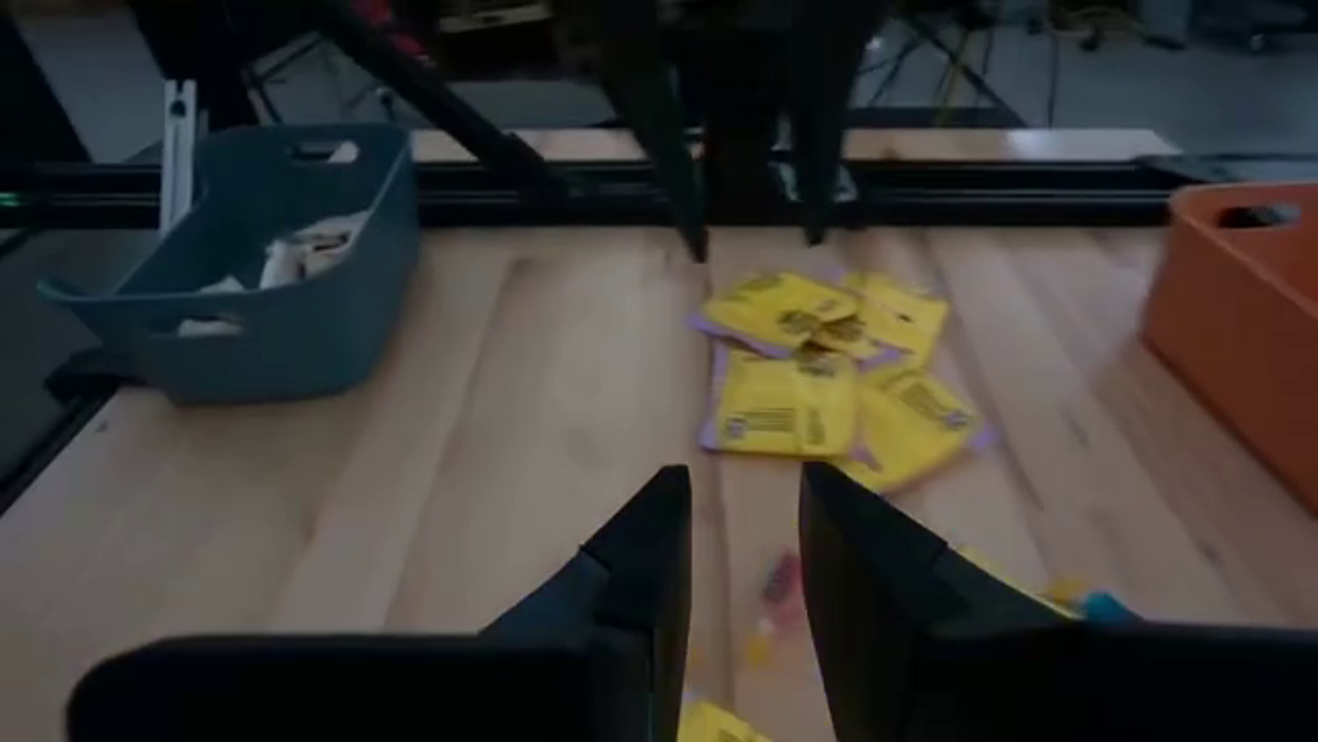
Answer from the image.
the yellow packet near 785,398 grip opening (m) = 0.073
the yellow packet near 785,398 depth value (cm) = 34.2
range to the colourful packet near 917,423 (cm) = 33.1
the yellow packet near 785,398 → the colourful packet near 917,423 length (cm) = 6.5
